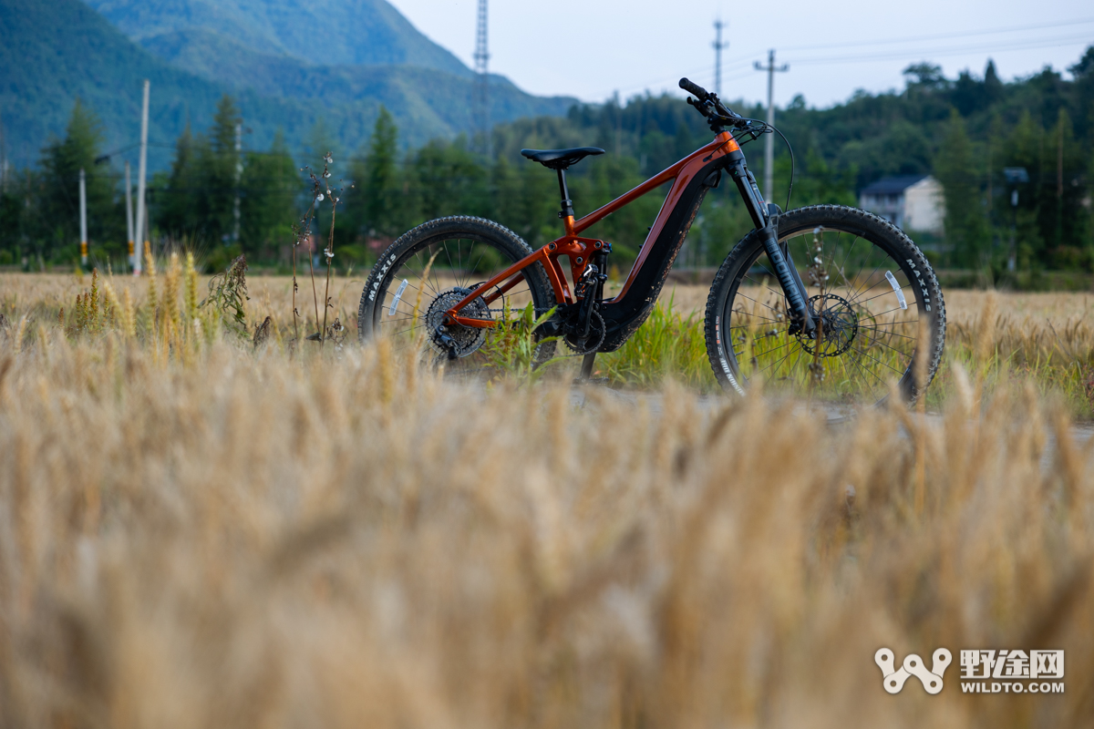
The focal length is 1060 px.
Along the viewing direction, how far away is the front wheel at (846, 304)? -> I'd say 332.4 cm.
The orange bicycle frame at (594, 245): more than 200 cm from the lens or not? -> yep
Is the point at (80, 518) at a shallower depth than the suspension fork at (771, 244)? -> yep
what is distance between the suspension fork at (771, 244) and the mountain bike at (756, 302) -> The distance is about 43.5 cm.
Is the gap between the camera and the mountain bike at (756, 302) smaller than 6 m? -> yep
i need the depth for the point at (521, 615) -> Somewhere near 147.2 cm.
